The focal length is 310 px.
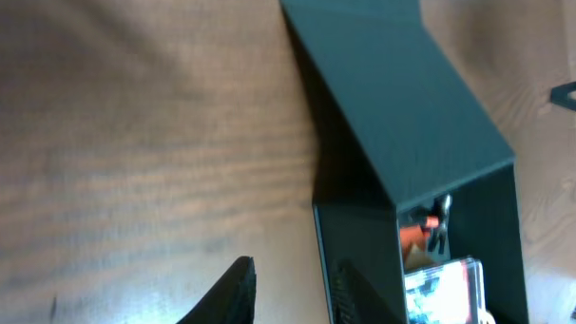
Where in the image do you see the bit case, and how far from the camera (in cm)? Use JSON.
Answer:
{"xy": [446, 288], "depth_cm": 27.5}

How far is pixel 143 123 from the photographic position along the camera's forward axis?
18.3 centimetres

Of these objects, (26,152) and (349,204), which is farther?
(349,204)

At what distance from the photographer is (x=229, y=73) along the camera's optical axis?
8.49 inches

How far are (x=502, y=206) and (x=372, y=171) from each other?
0.203 metres

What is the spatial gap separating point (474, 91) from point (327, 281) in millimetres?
353

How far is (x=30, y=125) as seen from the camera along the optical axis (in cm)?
15.4

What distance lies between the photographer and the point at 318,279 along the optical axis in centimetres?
25.3

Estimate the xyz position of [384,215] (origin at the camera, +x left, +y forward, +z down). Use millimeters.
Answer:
(-59, 186, 32)

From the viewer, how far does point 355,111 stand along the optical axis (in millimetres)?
215

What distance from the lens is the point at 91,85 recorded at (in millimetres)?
169

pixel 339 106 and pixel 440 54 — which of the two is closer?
pixel 339 106

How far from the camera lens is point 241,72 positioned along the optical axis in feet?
0.727

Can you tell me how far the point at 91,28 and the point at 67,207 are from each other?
97mm

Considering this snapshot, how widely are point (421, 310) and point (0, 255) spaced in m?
0.294

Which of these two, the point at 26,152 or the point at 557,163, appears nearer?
the point at 26,152

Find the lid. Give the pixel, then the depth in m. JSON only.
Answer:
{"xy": [398, 98], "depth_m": 0.247}

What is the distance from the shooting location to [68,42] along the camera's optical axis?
16.4 cm

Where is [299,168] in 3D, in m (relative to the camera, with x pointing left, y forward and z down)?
(-0.010, 0.247, 0.005)
